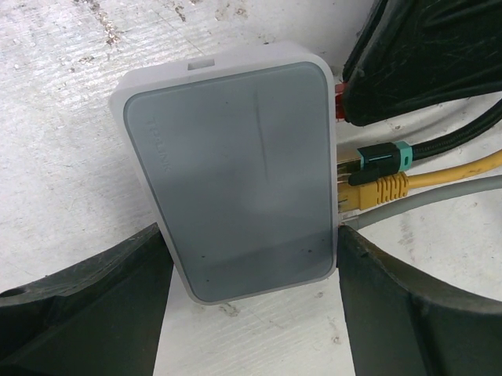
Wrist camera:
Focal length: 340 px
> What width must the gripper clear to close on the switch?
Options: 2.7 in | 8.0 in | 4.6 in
2.7 in
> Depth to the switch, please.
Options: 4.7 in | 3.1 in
4.7 in
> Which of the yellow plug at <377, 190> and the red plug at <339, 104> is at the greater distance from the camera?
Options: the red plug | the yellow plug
the yellow plug
